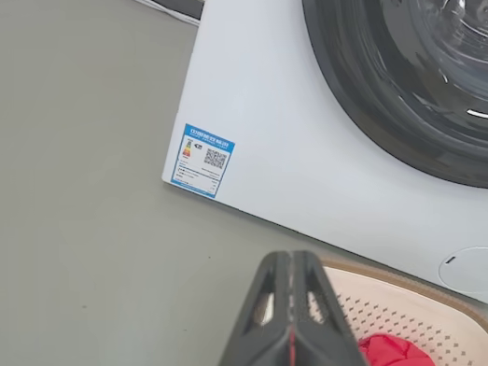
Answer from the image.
Would you mind estimating how wide the blue-bordered label at [205, 150] is? Report lengths in metres. -> about 0.068 metres
